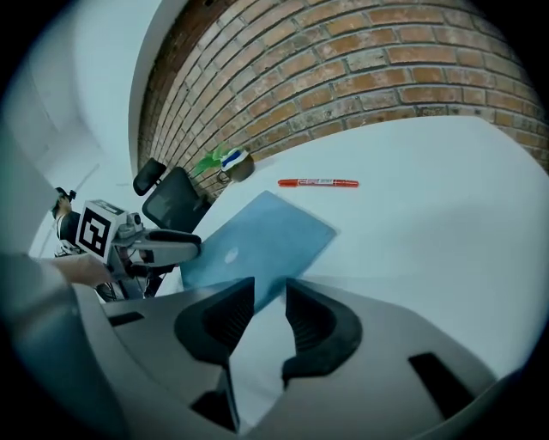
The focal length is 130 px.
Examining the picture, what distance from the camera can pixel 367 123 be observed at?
30.1 cm

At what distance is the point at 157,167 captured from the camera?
0.788 m

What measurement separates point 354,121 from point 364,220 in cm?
40.0

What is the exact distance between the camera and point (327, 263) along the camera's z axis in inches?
4.41

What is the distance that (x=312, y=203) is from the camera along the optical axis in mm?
173

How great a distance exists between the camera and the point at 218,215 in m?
0.320

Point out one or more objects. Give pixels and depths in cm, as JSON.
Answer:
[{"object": "notebook", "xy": [256, 237], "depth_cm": 15.3}]

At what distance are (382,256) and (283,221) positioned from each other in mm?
117

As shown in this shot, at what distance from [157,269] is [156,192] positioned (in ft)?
3.390

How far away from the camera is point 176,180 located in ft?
2.813

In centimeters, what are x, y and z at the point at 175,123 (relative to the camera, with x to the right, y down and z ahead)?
(-56.1, -53.7, 55.2)

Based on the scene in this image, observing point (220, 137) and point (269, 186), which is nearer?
point (269, 186)

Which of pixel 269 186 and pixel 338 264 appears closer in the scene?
pixel 338 264

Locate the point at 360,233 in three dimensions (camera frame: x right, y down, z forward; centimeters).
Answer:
(8.7, 1.7, 11.2)

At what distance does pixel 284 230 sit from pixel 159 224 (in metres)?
1.198

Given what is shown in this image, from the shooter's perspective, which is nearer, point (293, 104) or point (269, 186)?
point (269, 186)

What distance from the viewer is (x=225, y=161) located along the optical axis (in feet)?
1.153

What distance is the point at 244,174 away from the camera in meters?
0.382
